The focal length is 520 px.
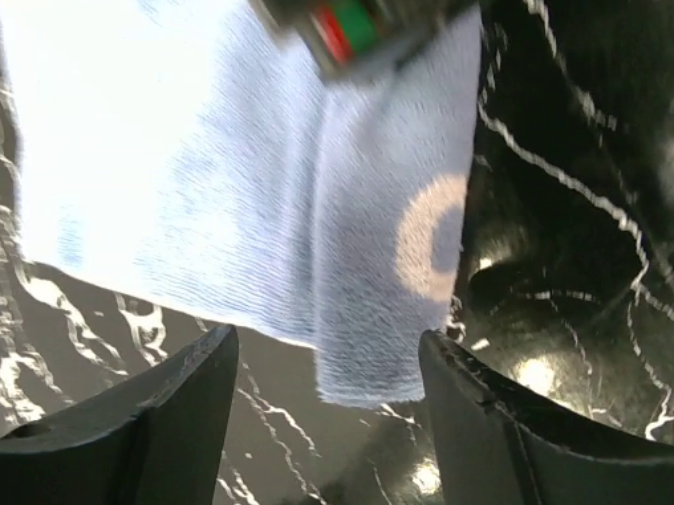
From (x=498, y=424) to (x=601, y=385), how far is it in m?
0.096

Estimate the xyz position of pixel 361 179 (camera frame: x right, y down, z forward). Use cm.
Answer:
(0.7, -2.1, 15.2)

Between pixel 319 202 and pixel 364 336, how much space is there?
43 mm

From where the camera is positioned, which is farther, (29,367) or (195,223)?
(29,367)

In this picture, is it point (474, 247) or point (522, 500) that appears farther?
point (474, 247)

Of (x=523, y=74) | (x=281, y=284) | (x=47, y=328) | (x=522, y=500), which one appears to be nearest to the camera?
(x=522, y=500)

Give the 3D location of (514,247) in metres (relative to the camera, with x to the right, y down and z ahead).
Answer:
(0.055, -0.002, 0.161)

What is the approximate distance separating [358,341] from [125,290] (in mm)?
117

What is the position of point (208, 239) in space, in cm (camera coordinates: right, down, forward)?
(-4.7, -0.5, 19.2)

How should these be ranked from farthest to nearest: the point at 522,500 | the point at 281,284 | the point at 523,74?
the point at 281,284
the point at 523,74
the point at 522,500

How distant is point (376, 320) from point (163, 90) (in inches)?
4.45

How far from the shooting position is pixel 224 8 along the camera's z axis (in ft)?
0.557

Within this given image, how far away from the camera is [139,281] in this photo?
212mm

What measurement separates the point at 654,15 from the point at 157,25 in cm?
15.5

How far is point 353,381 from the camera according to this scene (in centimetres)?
16.2

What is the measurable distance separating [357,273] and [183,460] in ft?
0.253

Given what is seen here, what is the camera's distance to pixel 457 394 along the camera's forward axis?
0.350 ft

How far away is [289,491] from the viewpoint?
230 millimetres

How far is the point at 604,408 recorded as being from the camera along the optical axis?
15.9cm

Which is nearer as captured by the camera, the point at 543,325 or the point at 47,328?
the point at 543,325

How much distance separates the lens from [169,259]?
202 millimetres

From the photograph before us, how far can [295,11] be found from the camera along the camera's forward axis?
62 mm

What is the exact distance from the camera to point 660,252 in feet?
0.470
